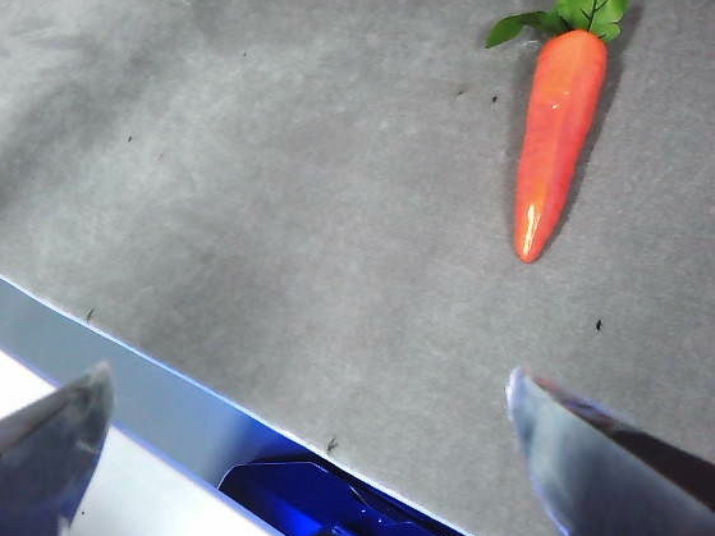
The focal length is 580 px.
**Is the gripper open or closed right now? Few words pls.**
open, jaws apart

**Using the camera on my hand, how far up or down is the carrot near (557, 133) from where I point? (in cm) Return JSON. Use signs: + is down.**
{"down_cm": -2.7}

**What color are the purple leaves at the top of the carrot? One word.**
Green

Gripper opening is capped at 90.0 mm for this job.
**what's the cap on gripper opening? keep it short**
90.0 mm

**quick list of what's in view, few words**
carrot, grey surface, gripper jaws, shiny blue object

